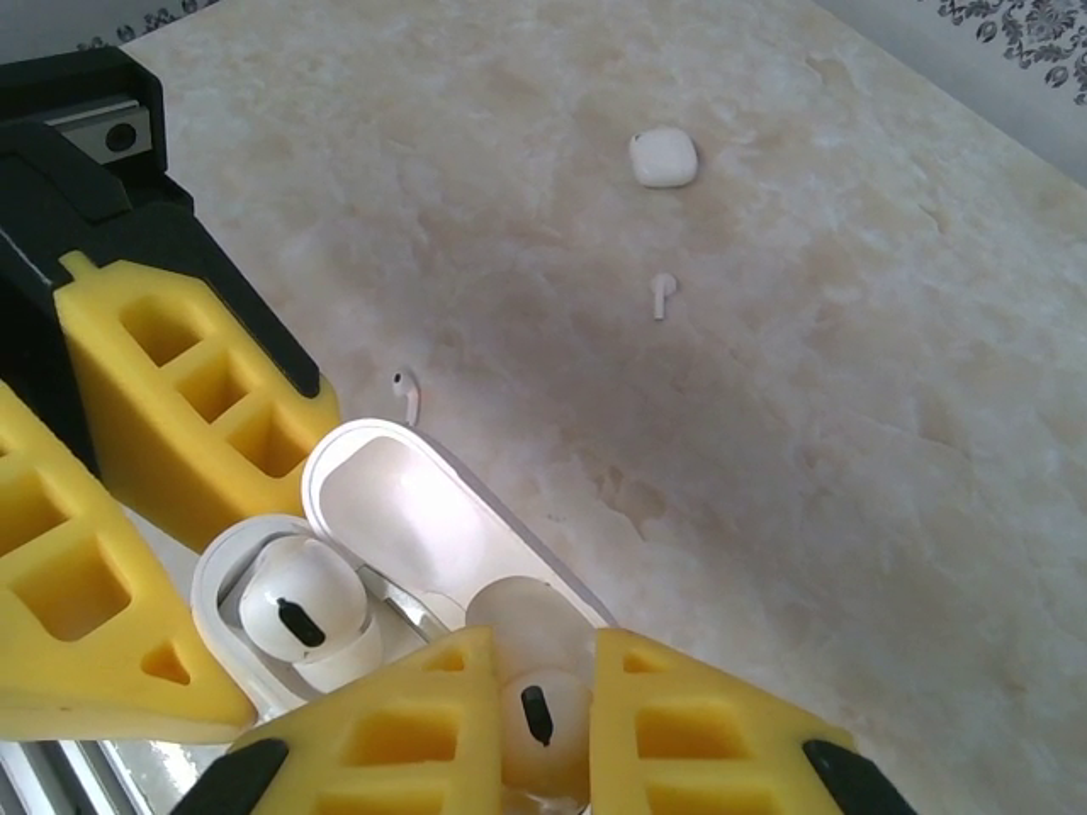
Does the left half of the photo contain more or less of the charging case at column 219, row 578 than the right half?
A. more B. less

A

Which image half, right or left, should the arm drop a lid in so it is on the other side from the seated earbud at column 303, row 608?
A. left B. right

B

